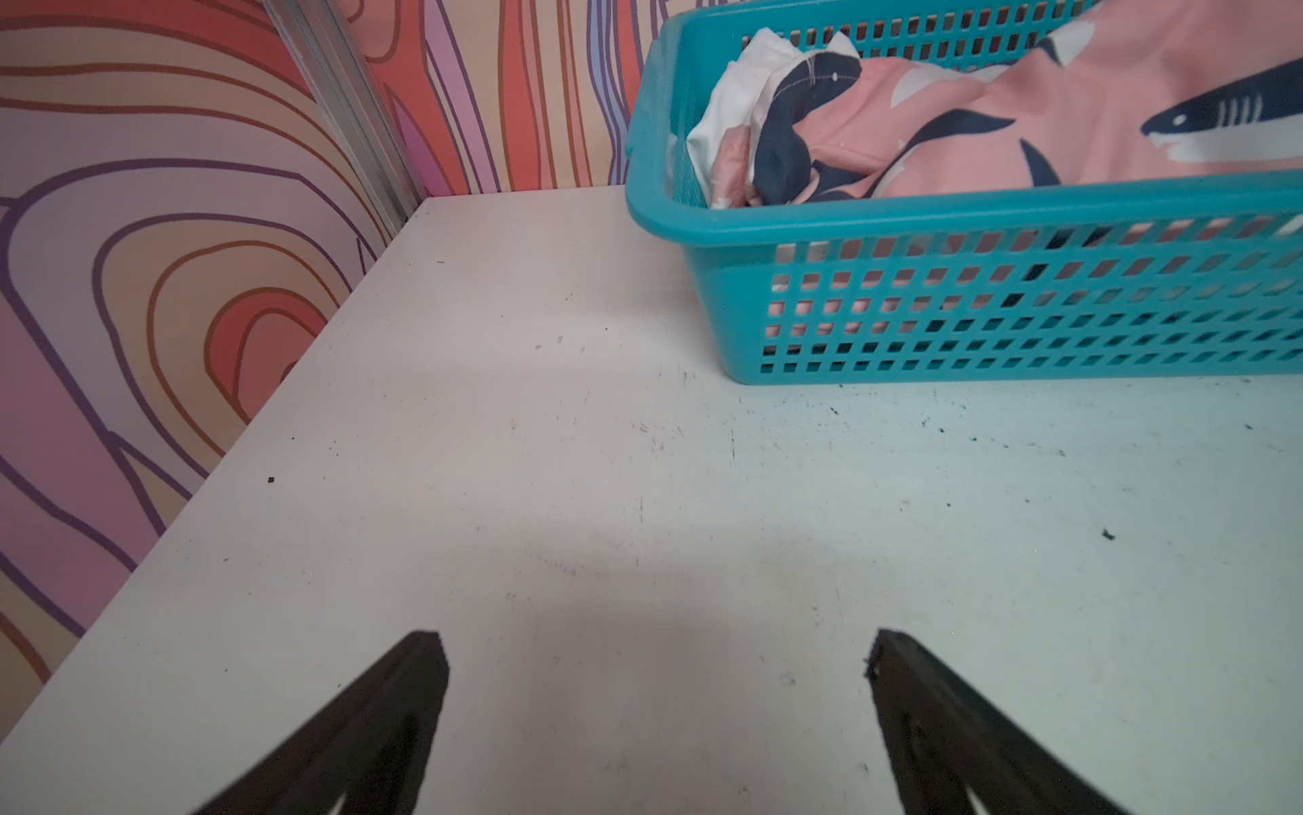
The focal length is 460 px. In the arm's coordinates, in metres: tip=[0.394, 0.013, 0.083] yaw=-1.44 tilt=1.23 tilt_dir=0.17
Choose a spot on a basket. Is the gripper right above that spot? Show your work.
Basket: pixel (1137, 278)
Going straight down, the gripper lands at: (676, 731)
Error right in the image ≈ 0.178 m
Error up in the image ≈ 0.116 m
Image right, in the arm's axes = (cos(yaw), sin(yaw)) = (cos(-1.44), sin(-1.44)) = (0.130, -0.991)
Image up, in the arm's axes = (-sin(yaw), cos(yaw)) = (0.991, 0.130)
Move = error right × image right + error up × image up = 0.178 × (0.130, -0.991) + 0.116 × (0.991, 0.130) = (0.138, -0.161) m
Target = tip + move = (0.394, 0.013) + (0.138, -0.161) = (0.532, -0.148) m
Distance to move = √(0.138² + (-0.161)²) = 0.212 m
Lined up (within 0.02 m)? 0.212 ≥ 0.02, so no
